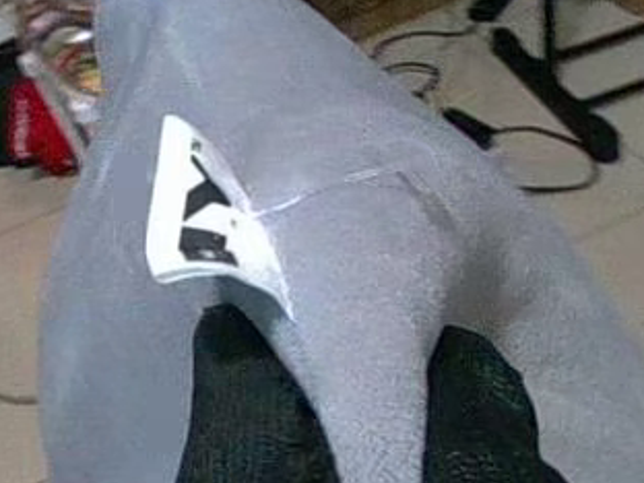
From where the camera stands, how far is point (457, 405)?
2.67 inches

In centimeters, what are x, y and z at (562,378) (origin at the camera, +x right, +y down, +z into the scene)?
(3.4, 2.0, 12.1)

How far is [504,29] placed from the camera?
4.487 feet

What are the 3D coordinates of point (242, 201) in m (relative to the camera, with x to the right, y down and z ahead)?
(-0.008, -0.004, 0.088)

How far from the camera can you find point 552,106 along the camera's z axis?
124.8cm

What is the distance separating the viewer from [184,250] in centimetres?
8.3

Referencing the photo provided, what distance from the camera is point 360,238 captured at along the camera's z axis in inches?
3.15

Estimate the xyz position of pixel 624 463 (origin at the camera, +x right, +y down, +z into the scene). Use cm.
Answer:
(4.1, 3.0, 11.5)

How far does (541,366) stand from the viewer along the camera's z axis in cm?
12.0

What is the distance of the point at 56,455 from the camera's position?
168mm

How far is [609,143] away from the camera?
1147 mm

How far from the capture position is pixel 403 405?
0.215 ft
